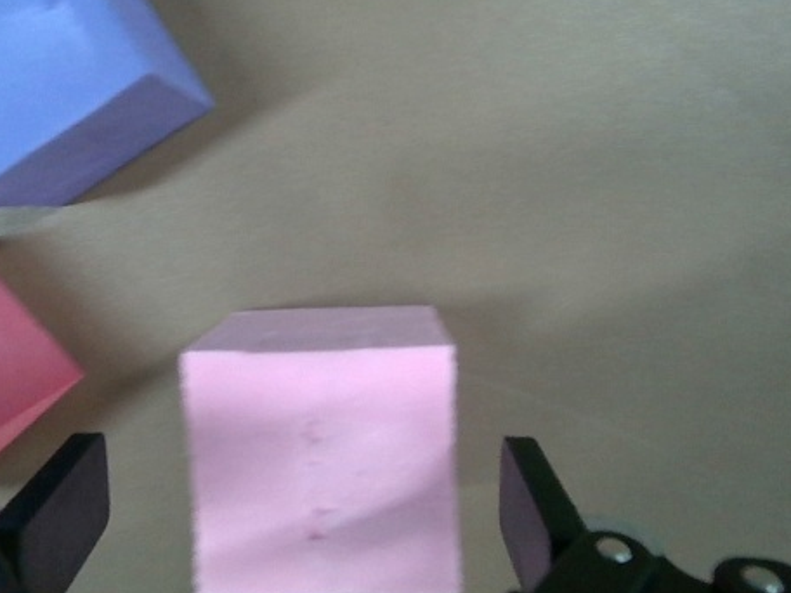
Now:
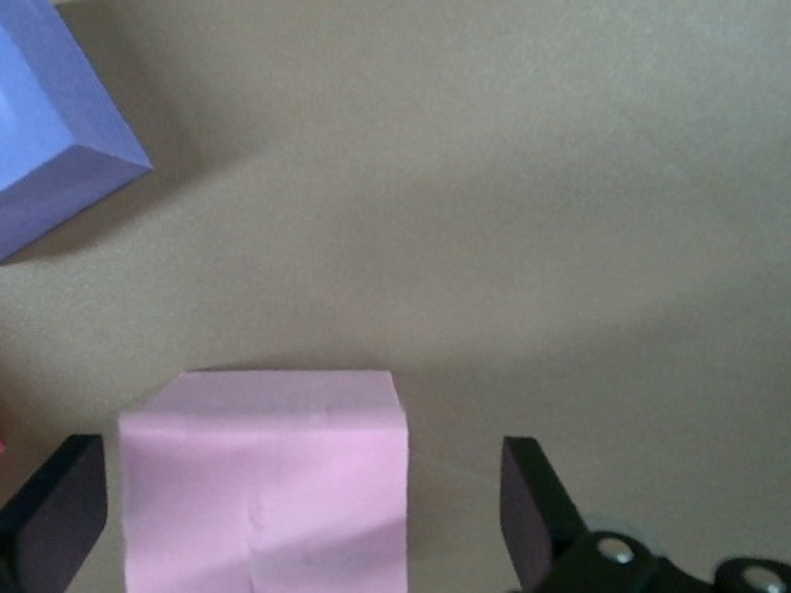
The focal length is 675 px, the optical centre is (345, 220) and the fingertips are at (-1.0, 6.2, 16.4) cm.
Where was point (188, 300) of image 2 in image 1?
[248, 234]
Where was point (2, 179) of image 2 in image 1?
[83, 107]
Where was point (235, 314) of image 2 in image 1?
[292, 247]
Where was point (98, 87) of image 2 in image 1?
[160, 28]
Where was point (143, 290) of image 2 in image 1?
[206, 225]
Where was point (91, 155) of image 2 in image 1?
[161, 87]
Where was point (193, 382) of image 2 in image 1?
[248, 319]
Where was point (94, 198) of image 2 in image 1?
[159, 136]
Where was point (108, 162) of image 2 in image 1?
[175, 96]
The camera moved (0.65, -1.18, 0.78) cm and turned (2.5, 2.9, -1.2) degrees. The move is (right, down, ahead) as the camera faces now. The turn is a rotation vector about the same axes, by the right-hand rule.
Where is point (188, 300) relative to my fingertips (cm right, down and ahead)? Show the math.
Match in image 1: (248, 234)
Lens distortion: small
With the camera's turn undone = (248, 234) rotated by (-2.5, -2.9, 1.2) degrees = (212, 261)
Shift in y = 261 - 300 = -39 px
Pixels from centre = 261 - 220 = 41 px
Depth = (focal length * move down - pixels from centre * move ahead) / shift = (675 * (-1.18) - 41 * 0.78) / (-39) = (-796.5 - 31.98) / (-39) = -828.48 / (-39) = 21.2 cm
Right of the camera = (x - centre x) * depth / focal length = (188 - 345) * 21.2 / 675 = -4.9 cm
Down from the camera = (y - centre y) * depth / focal length = (300 - 220) * 21.2 / 675 = 2.5 cm
Offset = (right, down, depth) - fingertips = (-4.9, 2.5, 21.2) - (-1.0, 6.2, 16.4) = (-3.9, -3.7, 4.8) cm
Between the fingers? no
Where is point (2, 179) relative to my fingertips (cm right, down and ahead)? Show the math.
Match in image 1: (83, 107)
Lens distortion: small
With the camera's turn undone = (83, 107) rotated by (-2.5, -2.9, 1.2) degrees = (47, 129)
Shift in y = 129 - 179 = -50 px
Pixels from centre = 129 - 220 = -91 px
Depth = (focal length * move down - pixels from centre * move ahead) / shift = (675 * (-1.18) - (-91) * 0.78) / (-50) = (-796.5 - (-70.98)) / (-50) = -725.52 / (-50) = 14.5 cm
Right of the camera = (x - centre x) * depth / focal length = (2 - 345) * 14.5 / 675 = -7.4 cm
Down from the camera = (y - centre y) * depth / focal length = (179 - 220) * 14.5 / 675 = -0.9 cm
Offset = (right, down, depth) - fingertips = (-7.4, -0.9, 14.5) - (-1.0, 6.2, 16.4) = (-6.4, -7.1, -1.9) cm
Between the fingers? no
